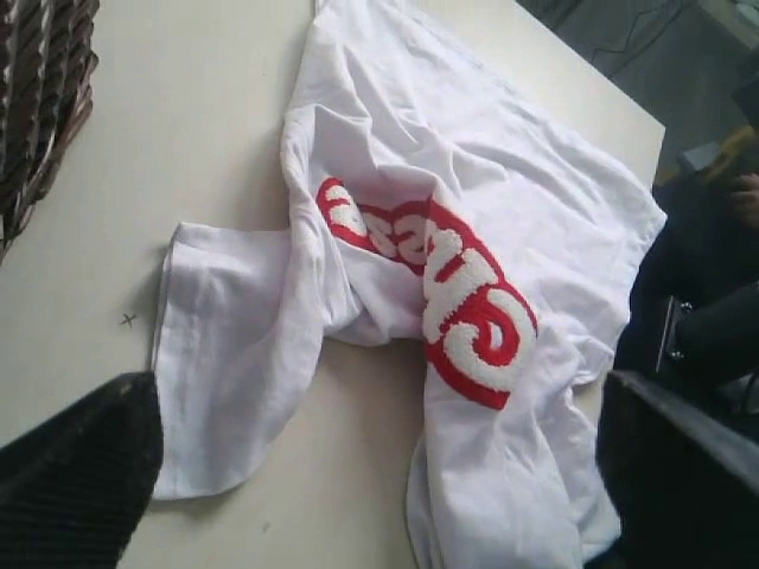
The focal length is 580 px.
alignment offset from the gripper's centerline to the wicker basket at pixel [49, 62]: 0.159 m to the left / 0.061 m up
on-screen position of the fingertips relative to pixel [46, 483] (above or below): Above
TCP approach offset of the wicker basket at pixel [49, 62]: 0.196 m
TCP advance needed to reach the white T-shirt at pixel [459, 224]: 0.281 m
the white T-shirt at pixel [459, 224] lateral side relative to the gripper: Right
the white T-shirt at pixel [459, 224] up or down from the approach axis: Down
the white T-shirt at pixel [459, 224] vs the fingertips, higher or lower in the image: Higher
